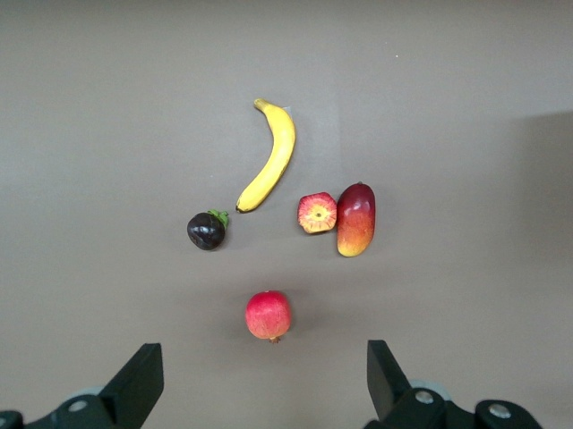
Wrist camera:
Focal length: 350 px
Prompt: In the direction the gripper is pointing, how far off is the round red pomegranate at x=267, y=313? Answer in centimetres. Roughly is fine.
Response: 39 centimetres

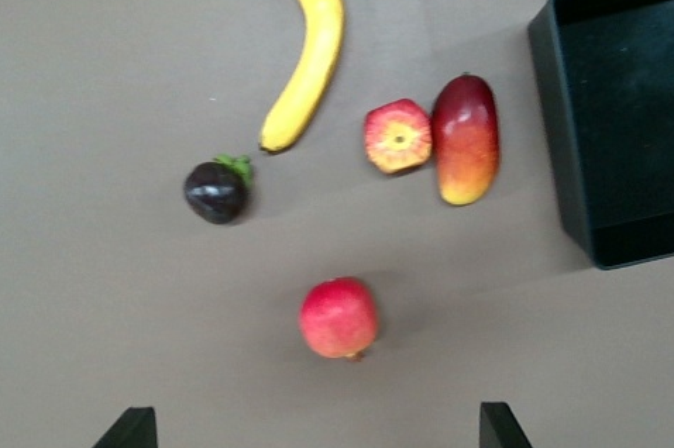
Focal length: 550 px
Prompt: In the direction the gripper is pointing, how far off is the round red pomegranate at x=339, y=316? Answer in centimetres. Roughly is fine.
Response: 36 centimetres

